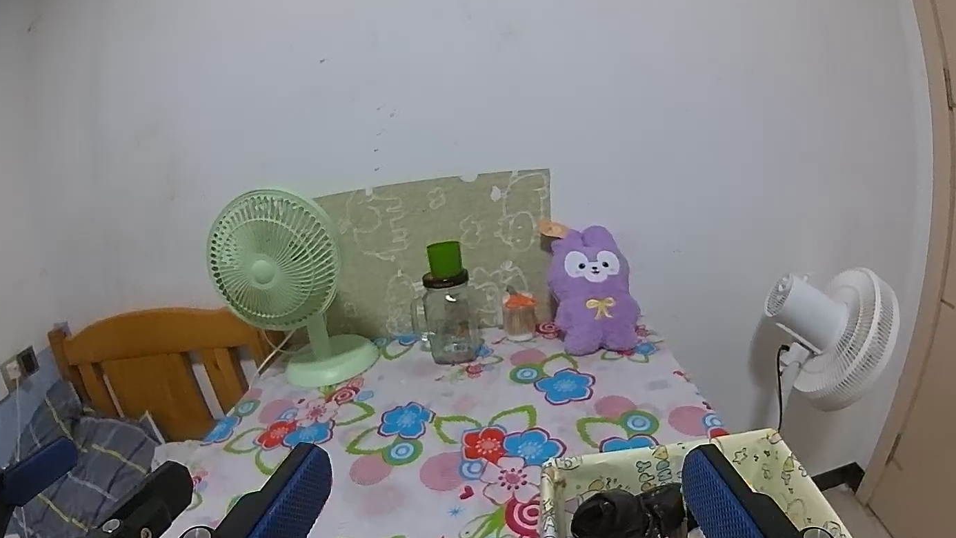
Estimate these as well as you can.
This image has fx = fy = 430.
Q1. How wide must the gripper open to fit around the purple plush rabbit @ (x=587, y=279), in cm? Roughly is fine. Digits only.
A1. 12

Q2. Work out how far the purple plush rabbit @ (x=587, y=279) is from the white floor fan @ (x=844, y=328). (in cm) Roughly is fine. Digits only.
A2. 50

